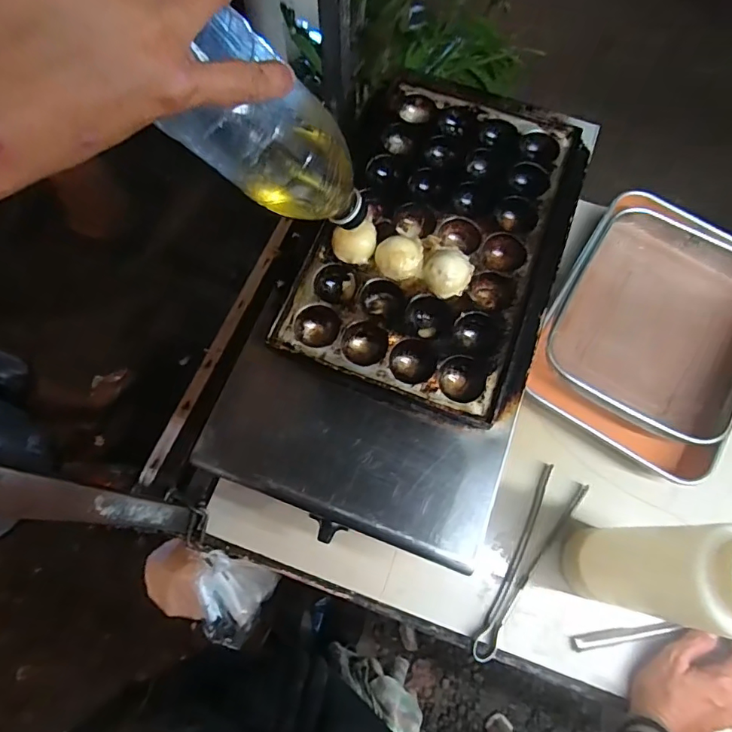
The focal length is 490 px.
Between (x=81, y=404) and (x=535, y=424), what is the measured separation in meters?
1.325

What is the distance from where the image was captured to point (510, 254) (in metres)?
0.478

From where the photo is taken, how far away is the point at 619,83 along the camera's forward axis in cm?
215.7

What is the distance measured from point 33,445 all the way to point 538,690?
1.273 meters

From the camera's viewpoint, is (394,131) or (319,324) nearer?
(319,324)

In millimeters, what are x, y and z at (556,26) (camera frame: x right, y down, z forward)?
(820, -1456, 2108)

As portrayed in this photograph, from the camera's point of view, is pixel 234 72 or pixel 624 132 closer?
pixel 234 72

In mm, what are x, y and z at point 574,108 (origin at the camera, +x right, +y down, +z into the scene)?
(947, -1169, 2234)

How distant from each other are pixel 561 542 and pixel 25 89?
1.961 ft

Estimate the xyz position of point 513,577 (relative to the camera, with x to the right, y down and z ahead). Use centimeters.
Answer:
(16.2, 23.4, 54.2)

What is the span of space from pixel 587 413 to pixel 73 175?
167.6 cm

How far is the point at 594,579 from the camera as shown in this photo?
500 millimetres

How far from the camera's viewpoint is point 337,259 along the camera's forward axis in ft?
1.470

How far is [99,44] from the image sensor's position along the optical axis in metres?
0.198

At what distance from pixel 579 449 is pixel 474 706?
984 millimetres

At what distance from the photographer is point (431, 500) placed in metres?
0.393

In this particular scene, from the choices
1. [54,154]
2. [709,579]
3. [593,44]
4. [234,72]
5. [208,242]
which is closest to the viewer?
[54,154]

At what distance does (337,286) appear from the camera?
1.509ft

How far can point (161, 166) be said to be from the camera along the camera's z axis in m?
1.467

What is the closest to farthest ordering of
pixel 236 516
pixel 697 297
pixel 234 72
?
pixel 234 72 < pixel 236 516 < pixel 697 297

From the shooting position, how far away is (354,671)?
575 millimetres

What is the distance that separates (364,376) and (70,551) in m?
1.442

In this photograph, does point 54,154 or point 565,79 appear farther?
point 565,79
